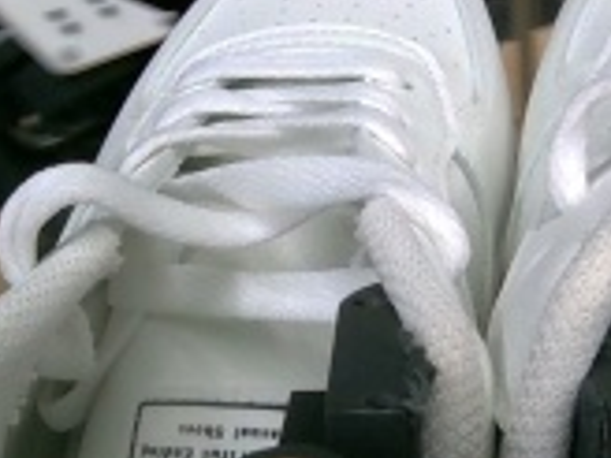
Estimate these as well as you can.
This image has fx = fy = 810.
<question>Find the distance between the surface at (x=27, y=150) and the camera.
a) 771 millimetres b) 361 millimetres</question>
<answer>b)</answer>
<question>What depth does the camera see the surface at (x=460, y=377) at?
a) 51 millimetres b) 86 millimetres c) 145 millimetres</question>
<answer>b)</answer>
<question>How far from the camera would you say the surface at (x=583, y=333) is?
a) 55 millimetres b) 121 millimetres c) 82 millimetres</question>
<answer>c)</answer>
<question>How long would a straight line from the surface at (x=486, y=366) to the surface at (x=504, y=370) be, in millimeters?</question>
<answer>3 millimetres</answer>
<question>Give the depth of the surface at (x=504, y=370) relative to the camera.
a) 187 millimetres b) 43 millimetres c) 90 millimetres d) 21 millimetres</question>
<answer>c)</answer>
